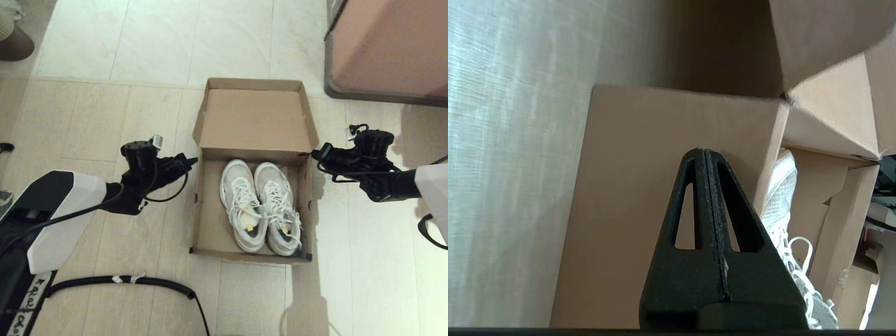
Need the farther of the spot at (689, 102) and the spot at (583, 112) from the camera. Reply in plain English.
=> I think the spot at (583, 112).
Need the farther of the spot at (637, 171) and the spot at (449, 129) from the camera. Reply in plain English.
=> I think the spot at (637, 171).
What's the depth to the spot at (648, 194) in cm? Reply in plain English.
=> Its depth is about 17.2 cm.
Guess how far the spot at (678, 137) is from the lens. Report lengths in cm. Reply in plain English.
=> The camera is 16.3 cm from the spot at (678, 137).
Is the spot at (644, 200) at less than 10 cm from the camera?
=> no
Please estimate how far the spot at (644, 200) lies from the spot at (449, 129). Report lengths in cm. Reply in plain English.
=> ~9.9 cm
